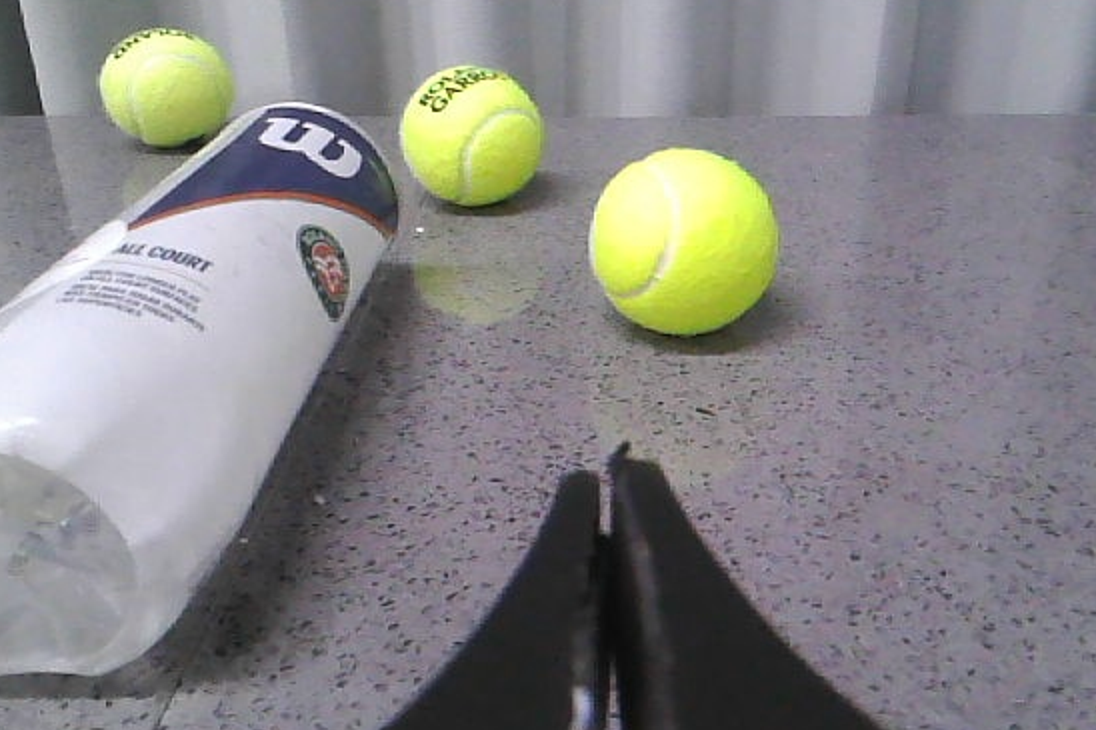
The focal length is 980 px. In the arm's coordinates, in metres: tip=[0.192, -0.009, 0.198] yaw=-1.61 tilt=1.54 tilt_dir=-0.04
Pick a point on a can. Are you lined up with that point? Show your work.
Can: at (161, 375)
Going straight down, the gripper lands: below the image
Gap right in the image ≈ -0.096 m
Gap up in the image ≈ 0.091 m
Image right, in the arm's axes = (cos(yaw), sin(yaw)) = (cos(-1.61), sin(-1.61)) = (-0.039, -0.999)
Image up, in the arm's axes = (-sin(yaw), cos(yaw)) = (0.999, -0.039)
Move = gap right × image right + gap up × image up = -0.096 × (-0.039, -0.999) + 0.091 × (0.999, -0.039) = (0.095, 0.092) m
New position = tip + move = (0.192, -0.009) + (0.095, 0.092) = (0.287, 0.083) m
Distance to move = √(0.095² + 0.092²) = 0.132 m
Lined up (within 0.02 m)? 0.132 ≥ 0.02, so no
